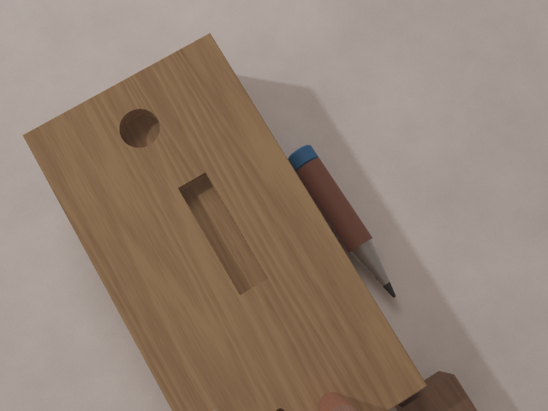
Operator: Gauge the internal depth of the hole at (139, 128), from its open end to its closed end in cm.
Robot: 1.1 centimetres
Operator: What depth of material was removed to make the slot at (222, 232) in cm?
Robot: 0.8 centimetres
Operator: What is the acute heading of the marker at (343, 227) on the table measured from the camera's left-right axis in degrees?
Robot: 58 deg
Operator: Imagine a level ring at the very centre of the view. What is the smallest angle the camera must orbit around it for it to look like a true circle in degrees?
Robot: 11 deg
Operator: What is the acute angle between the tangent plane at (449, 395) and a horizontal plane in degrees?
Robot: 0 deg
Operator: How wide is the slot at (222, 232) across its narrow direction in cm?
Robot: 1.5 centimetres
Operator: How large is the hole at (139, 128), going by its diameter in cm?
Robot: 1.9 centimetres
